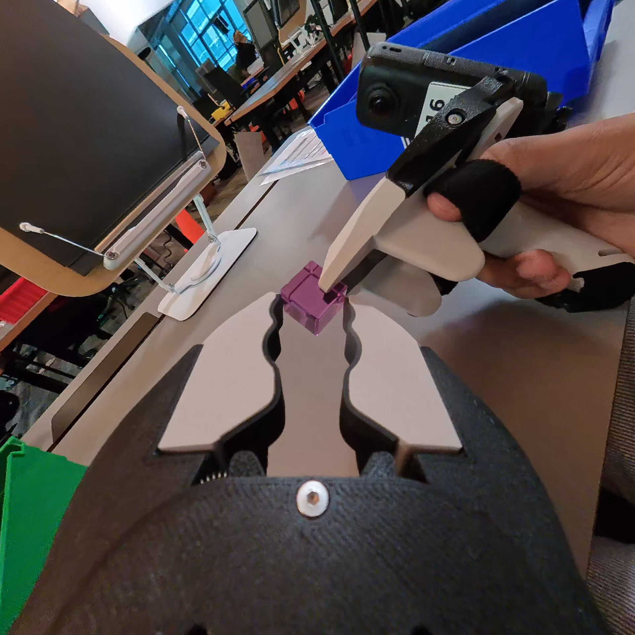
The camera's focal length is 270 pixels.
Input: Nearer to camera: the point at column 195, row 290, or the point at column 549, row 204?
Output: The point at column 549, row 204
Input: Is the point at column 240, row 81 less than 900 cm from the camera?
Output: Yes
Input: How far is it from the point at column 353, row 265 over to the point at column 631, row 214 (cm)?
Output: ~12.8 cm
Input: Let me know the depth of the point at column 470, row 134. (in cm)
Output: ~11.8 cm
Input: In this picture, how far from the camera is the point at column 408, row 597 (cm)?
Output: ~3.9 cm
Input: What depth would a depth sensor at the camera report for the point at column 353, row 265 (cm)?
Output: ~12.6 cm
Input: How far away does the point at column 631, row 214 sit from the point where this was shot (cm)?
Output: ~12.2 cm
